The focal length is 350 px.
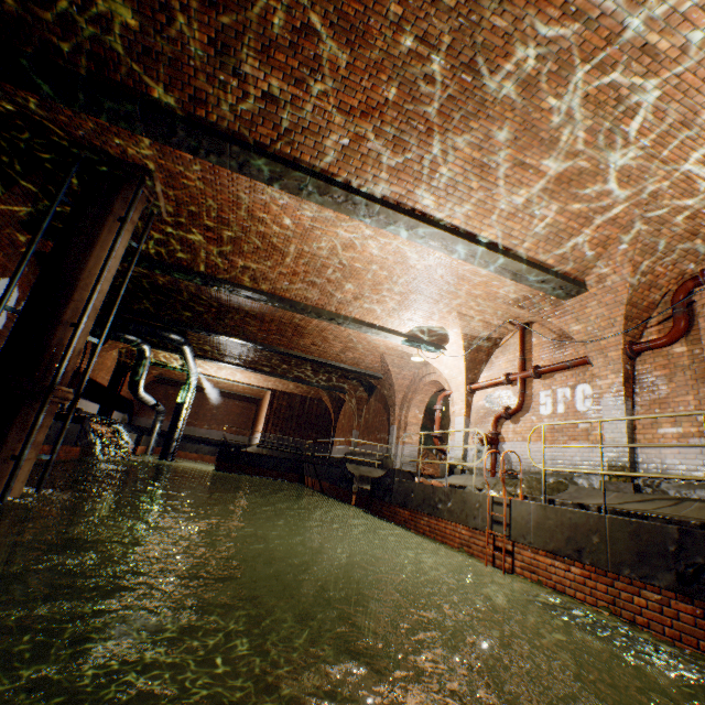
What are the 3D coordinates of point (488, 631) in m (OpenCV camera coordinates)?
(2.36, 4.85, 6.12)

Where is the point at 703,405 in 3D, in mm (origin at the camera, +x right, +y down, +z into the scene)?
(5925, 902, 5953)

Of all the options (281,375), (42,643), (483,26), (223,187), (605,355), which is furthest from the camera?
(281,375)

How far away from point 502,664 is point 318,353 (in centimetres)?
1143

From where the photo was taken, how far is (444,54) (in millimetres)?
4160

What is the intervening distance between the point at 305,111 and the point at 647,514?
24.7 ft

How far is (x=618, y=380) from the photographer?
714cm

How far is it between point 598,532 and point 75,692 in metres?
10.5

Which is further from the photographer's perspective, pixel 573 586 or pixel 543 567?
pixel 543 567

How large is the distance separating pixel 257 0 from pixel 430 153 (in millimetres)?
2782

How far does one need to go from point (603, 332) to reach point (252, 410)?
30112 millimetres

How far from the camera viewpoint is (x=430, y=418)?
2225 centimetres

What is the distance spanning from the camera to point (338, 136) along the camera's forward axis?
5195mm

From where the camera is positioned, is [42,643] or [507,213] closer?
[507,213]

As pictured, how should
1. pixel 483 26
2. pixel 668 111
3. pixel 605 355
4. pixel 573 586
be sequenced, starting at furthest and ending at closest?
pixel 605 355
pixel 573 586
pixel 668 111
pixel 483 26

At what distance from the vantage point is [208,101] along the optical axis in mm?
4934

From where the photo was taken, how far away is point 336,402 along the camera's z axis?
24578 millimetres

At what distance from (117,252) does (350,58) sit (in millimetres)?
5261

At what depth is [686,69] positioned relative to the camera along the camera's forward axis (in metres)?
3.87

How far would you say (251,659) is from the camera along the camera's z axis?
9547mm

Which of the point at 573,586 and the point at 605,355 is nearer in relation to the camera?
the point at 573,586

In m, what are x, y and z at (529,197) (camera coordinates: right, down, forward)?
(2.91, -2.54, 5.79)

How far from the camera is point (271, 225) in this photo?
773 cm
